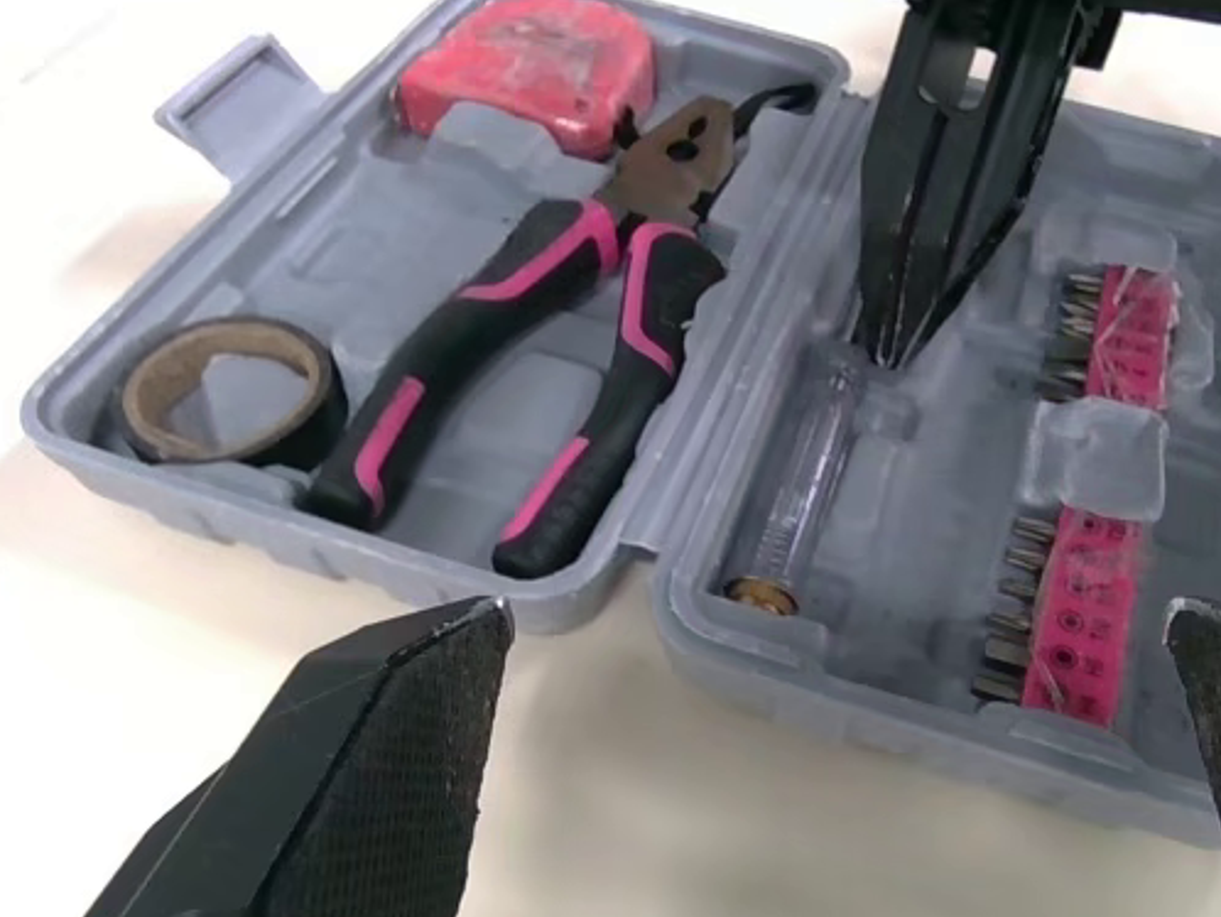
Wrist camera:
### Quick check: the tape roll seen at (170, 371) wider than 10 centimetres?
no

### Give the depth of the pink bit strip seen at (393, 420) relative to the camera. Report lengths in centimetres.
18.9 centimetres

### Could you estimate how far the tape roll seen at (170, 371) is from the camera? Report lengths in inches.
7.8 inches

